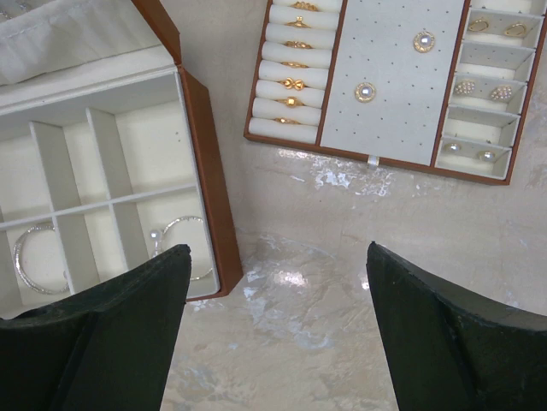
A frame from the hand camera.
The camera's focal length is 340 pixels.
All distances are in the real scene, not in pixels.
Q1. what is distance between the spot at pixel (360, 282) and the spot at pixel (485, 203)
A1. 12.5cm

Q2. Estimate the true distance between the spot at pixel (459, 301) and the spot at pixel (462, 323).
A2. 1.4cm

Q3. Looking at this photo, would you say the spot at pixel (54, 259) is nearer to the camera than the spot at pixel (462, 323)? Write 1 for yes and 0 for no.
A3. 0

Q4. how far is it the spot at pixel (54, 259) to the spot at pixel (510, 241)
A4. 41.8cm

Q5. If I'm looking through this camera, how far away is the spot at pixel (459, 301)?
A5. 8.4cm

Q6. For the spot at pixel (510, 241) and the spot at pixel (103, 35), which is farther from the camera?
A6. the spot at pixel (510, 241)

